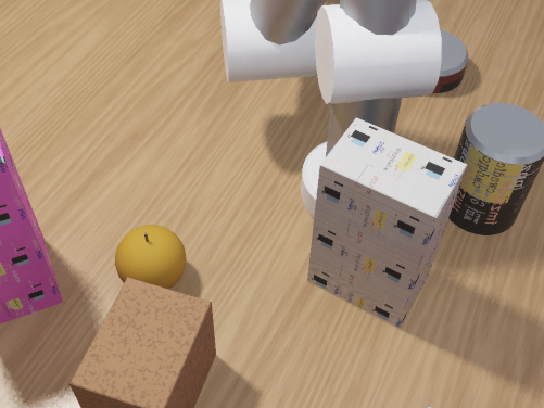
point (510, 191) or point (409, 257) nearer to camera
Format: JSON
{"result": "point (409, 257)"}

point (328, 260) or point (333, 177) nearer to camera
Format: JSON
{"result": "point (333, 177)"}

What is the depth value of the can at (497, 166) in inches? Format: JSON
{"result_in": 23.1}

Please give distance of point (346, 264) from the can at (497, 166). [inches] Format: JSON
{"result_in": 6.0}

